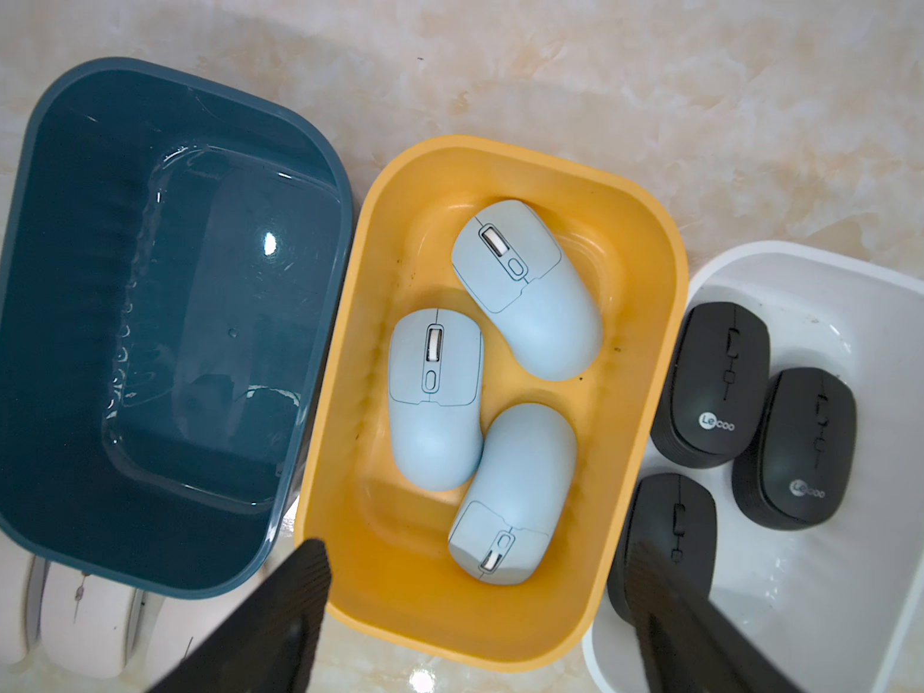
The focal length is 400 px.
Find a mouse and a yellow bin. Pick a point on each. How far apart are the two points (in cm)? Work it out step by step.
Mouse: at (513, 268), depth ≈ 22.0 cm
Yellow bin: at (402, 594), depth ≈ 23.2 cm
Gap in the image plane ≈ 18.6 cm
Depth gap = 23.2 - 22.0 = 1.2 cm
Straight-line distance = √(gap in the image plane² + depth gap²) = √(18.6² + 1.2²) = 18.6 cm
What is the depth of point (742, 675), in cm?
6.3
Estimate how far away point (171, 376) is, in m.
0.259
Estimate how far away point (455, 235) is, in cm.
25.5
